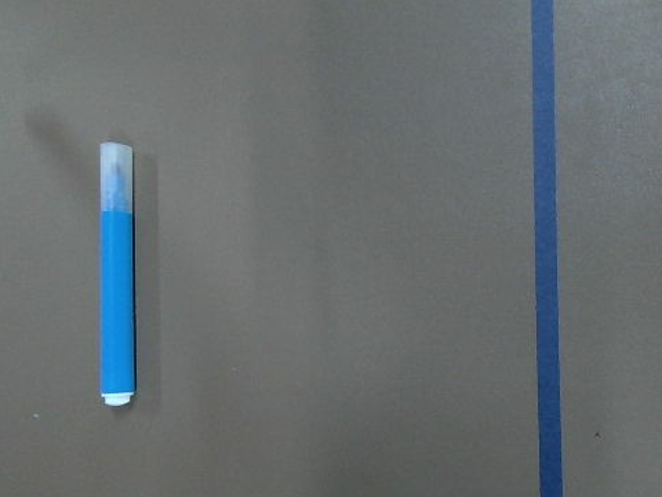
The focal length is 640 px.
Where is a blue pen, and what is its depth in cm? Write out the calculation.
Pixel: (117, 217)
Edges: (117, 144), (117, 405)
Size in the image = 405 - 144 = 261 px
Real size ≈ 13.4 cm
Distance from the camera = focal length · real size / size in the image = 640 · 13.4 / 261 = 32.9 cm
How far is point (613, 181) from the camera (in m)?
0.291
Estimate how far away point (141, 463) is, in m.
0.328
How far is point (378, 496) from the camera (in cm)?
30.4
